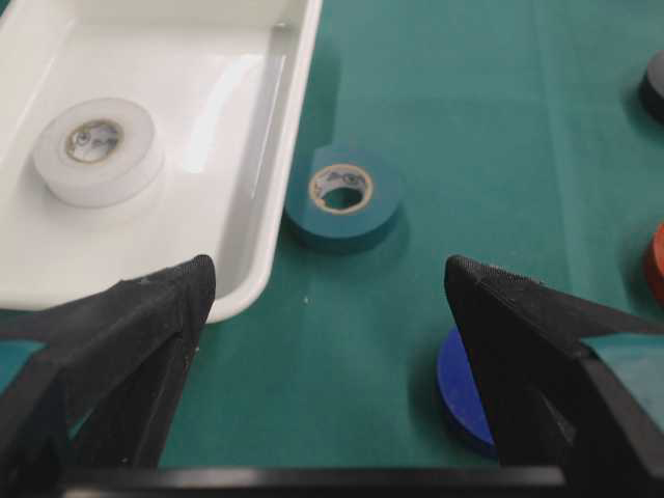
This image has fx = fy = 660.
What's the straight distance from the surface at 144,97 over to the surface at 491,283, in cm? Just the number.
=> 38.5
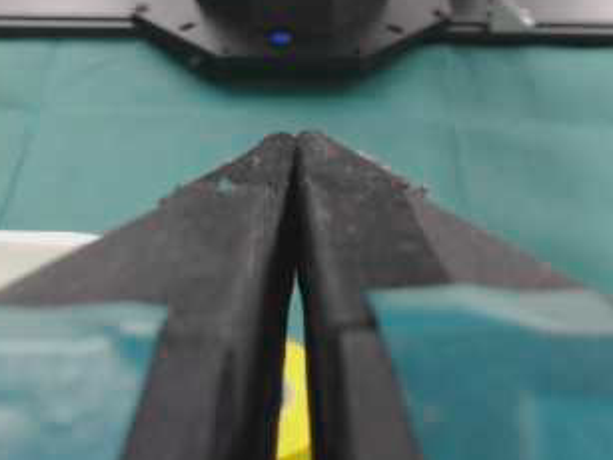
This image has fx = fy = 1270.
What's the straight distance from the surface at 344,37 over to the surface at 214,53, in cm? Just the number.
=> 8.4
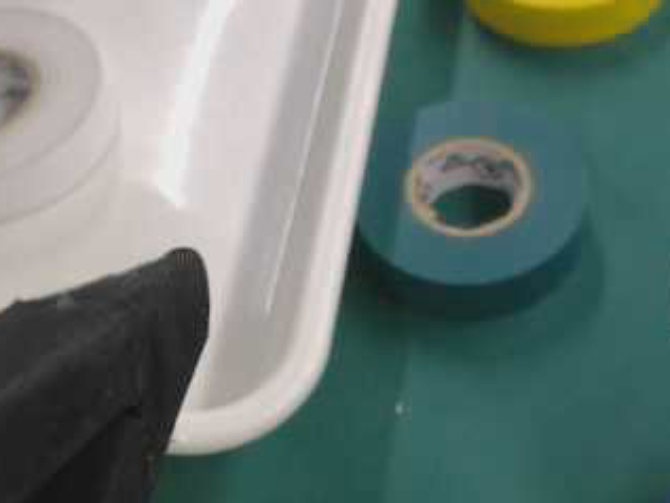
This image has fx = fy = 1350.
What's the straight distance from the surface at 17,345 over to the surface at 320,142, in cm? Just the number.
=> 30.8
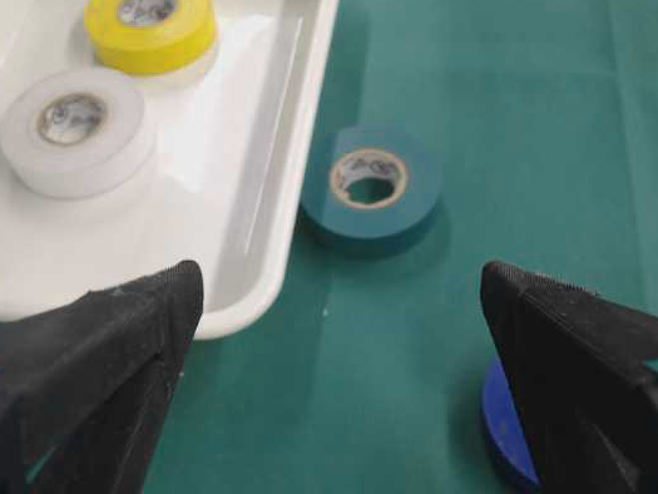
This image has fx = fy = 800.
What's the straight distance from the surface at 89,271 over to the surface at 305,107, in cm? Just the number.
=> 12.9
